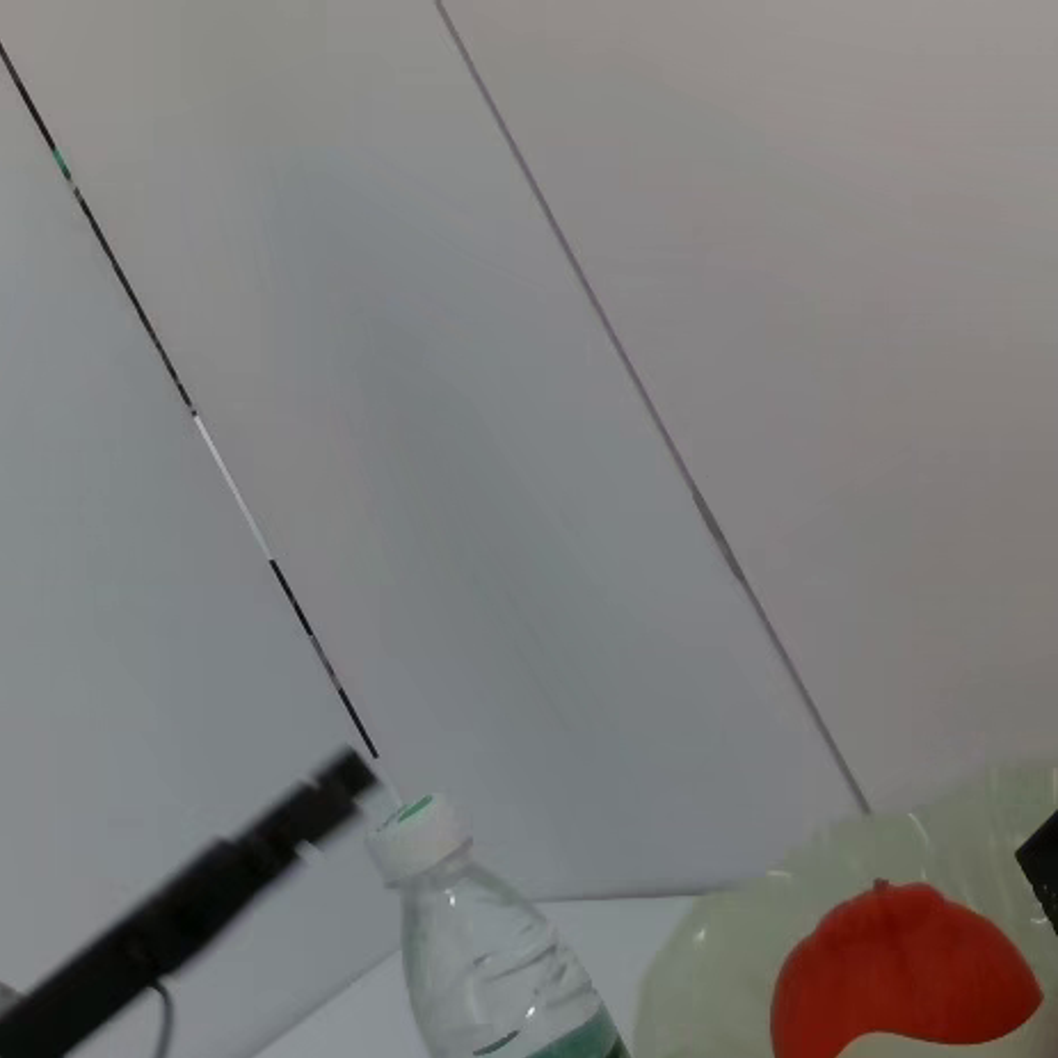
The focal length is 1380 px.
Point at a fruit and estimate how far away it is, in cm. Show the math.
Position in the image: (903, 981)
Endpoints: (774, 1003), (1008, 941)
Apparent span = √((1008 - 774)² + (1003 - 941)²) = 242 px
True span ≈ 7.9 cm
Depth = focal length × true span / apparent span = 1380 × 7.9 / 242 = 45.0 cm
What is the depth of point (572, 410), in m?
0.71
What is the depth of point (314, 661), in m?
1.00
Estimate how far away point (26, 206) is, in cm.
96.7
